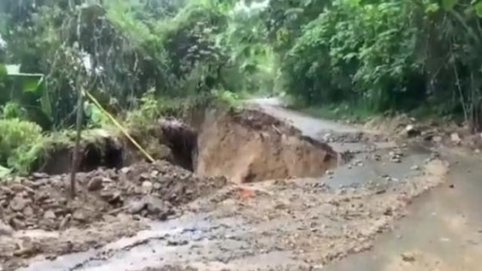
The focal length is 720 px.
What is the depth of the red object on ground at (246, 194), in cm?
557.0
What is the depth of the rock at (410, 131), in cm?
821.9
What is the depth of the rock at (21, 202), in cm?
480.3
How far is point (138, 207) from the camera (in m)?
5.012
